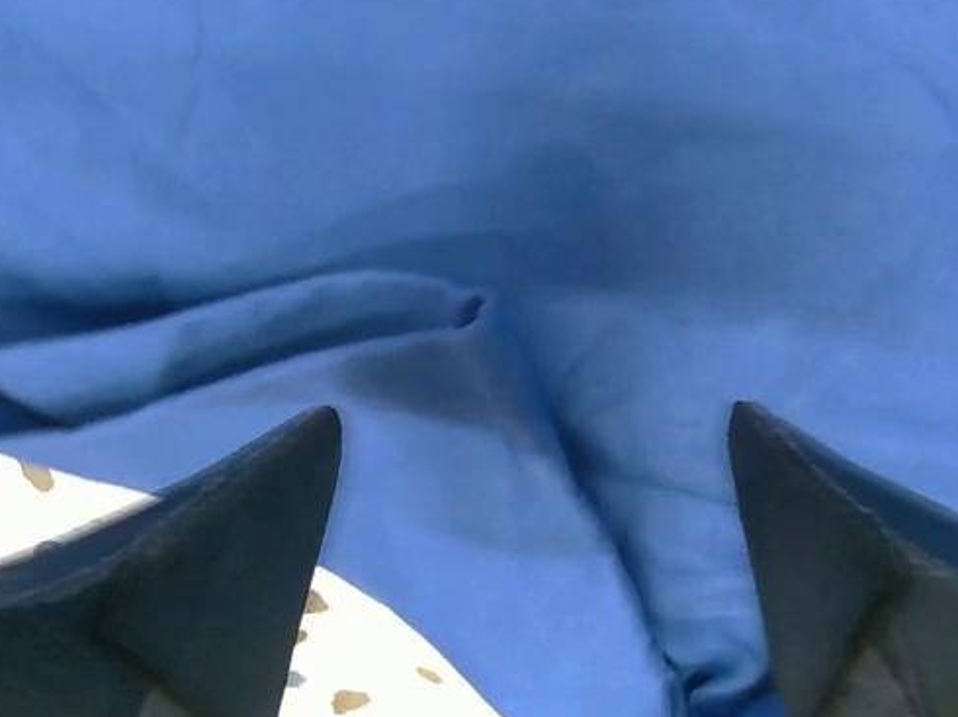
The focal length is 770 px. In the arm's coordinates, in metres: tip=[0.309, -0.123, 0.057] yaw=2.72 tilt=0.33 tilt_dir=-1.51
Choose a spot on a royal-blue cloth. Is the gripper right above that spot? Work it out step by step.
Royal-blue cloth: pixel (522, 141)
Where the gripper would land: (567, 308)
Error right in the picture ≈ -0.009 m
Error up in the picture ≈ 0.041 m
Picture right, in the arm's axes = (cos(yaw), sin(yaw)) = (cos(2.72), sin(2.72)) = (-0.912, 0.409)
Picture up, in the arm's axes = (-sin(yaw), cos(yaw)) = (-0.409, -0.912)
Move = error right * picture right + error up * picture up = -0.009 * (-0.912, 0.409) + 0.041 * (-0.409, -0.912) = (-0.009, -0.041) m
Goal = tip + move = (0.309, -0.123) + (-0.009, -0.041) = (0.300, -0.164) m
Distance to move = sqrt((-0.009)^2 + (-0.041)^2) = 0.042 m
Lined up (within 0.02 m)? 0.042 >= 0.02, so no
